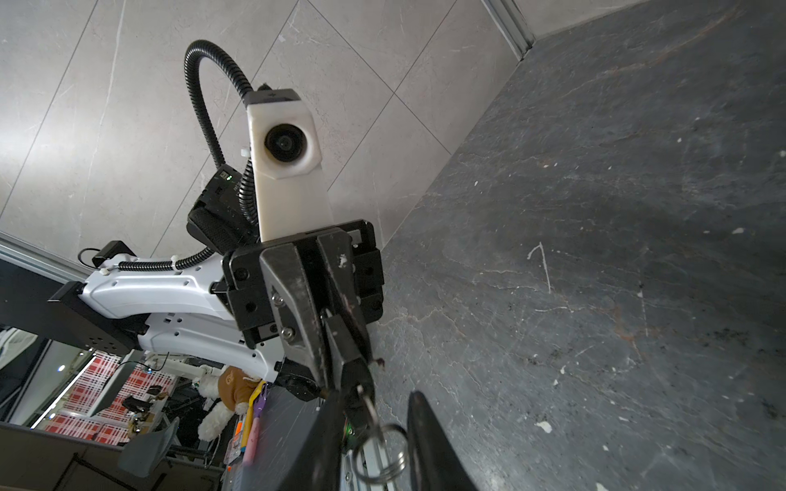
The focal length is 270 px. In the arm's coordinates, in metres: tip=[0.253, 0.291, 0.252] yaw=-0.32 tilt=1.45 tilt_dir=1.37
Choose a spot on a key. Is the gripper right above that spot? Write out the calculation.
Key: at (364, 397)
Going straight down, the gripper lands: below the image
Offset right in the image ≈ -0.007 m
Offset up in the image ≈ 0.004 m
Image right, in the arm's axes = (cos(yaw), sin(yaw)) = (cos(-0.32), sin(-0.32)) = (0.949, -0.315)
Image up, in the arm's axes = (-sin(yaw), cos(yaw)) = (0.315, 0.949)
Move = offset right × image right + offset up × image up = -0.007 × (0.949, -0.315) + 0.004 × (0.315, 0.949) = (-0.005, 0.006) m
Goal = tip + move = (0.253, 0.291) + (-0.005, 0.006) = (0.248, 0.297) m
Length of the move = √((-0.005)² + 0.006²) = 0.008 m
Lined up (within 0.02 m)? 0.008 < 0.02, so yes
